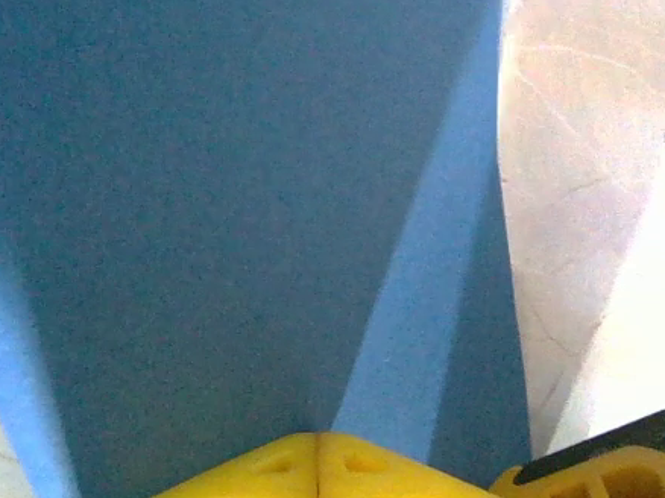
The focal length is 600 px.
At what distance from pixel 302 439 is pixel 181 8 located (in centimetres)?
6.0

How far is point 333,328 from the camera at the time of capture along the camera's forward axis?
9.4 cm

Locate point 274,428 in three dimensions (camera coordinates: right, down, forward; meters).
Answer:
(-0.009, 0.027, 0.089)

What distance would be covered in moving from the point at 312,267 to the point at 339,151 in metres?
0.018

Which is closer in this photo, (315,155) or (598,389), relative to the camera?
(315,155)

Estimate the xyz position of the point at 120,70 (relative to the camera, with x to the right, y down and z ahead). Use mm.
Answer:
(-23, -20, 64)

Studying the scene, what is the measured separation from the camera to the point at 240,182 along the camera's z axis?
3.04 inches

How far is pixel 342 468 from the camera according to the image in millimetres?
78

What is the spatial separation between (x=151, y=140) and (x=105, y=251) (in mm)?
14

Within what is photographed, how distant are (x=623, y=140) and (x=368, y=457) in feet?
0.365

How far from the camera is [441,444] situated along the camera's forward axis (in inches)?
4.71

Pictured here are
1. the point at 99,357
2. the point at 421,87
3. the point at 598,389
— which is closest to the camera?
the point at 99,357

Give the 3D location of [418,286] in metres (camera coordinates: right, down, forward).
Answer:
(0.015, 0.007, 0.106)

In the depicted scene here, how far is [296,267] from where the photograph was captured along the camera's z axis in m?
0.086

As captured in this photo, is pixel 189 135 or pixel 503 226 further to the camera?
pixel 503 226

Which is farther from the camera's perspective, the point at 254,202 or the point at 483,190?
the point at 483,190

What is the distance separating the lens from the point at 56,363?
0.065 meters

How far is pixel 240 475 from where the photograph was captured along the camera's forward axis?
0.076m

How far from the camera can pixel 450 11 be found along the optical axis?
9.8 centimetres

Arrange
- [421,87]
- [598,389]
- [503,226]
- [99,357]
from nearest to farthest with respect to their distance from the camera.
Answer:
[99,357], [421,87], [503,226], [598,389]

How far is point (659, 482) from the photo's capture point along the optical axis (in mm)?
111

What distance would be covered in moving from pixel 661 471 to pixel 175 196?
0.101 metres
